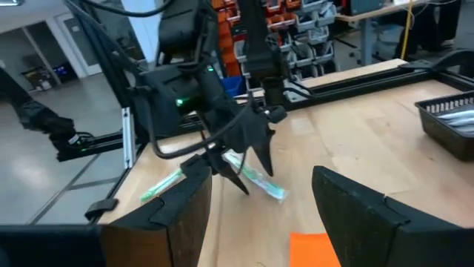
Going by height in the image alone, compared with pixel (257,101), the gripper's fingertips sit lower.
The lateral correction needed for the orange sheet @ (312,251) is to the right.
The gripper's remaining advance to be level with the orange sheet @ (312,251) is 115 millimetres.
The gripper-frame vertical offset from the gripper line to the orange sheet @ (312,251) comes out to 167 millimetres down.
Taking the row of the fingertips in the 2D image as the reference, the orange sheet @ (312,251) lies below it.
